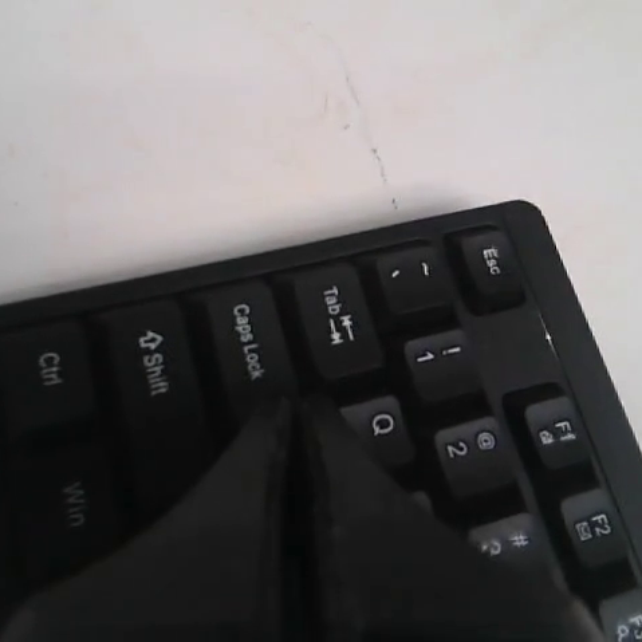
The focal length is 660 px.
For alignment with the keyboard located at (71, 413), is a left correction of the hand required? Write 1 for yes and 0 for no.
1
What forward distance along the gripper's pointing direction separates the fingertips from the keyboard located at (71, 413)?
0.6 centimetres
